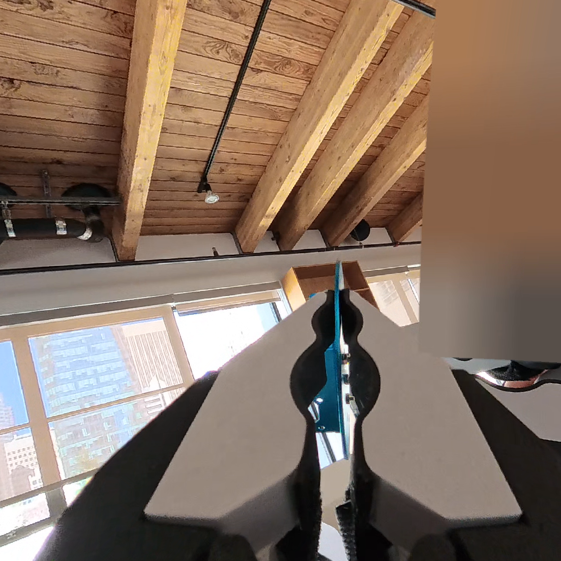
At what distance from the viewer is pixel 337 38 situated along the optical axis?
2.89 meters

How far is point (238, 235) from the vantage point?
15.186ft

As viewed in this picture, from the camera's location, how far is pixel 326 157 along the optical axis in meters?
3.94

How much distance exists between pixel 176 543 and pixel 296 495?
0.02 m

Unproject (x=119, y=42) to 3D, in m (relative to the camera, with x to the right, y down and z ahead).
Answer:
(-0.859, -1.310, 2.617)

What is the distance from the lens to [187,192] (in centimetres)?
390.2

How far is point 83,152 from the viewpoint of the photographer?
320.3 cm

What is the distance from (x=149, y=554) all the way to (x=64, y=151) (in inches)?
138.67

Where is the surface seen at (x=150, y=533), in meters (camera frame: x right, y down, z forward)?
(-0.020, 0.040, 0.062)

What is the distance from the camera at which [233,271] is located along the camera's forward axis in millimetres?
4470

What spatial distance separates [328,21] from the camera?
9.278ft

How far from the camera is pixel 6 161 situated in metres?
3.10

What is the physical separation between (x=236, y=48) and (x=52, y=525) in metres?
3.66

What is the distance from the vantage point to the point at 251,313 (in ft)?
15.26

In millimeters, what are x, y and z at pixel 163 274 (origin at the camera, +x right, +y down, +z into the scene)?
(-1083, -15, 4137)
